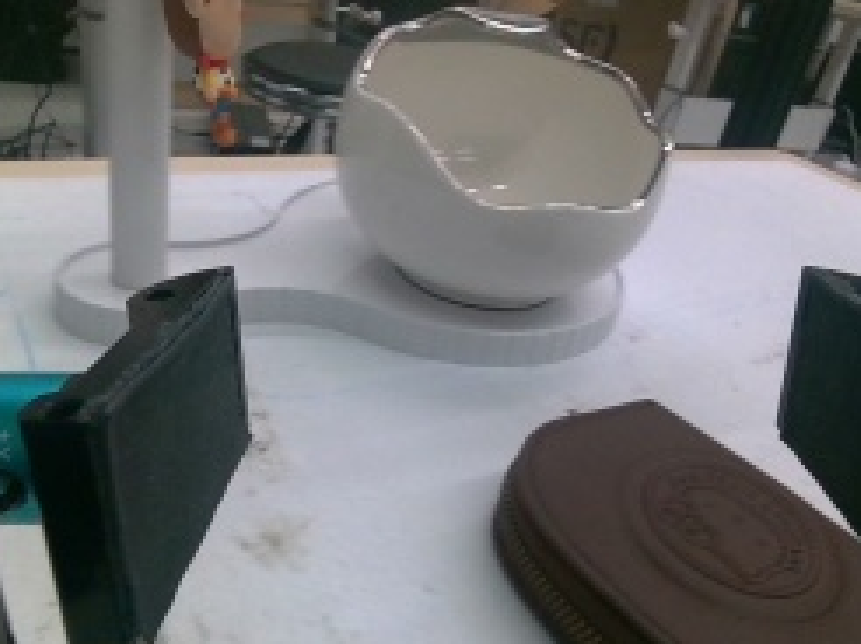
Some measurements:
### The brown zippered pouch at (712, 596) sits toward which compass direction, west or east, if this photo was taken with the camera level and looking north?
east

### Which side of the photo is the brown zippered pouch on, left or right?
right

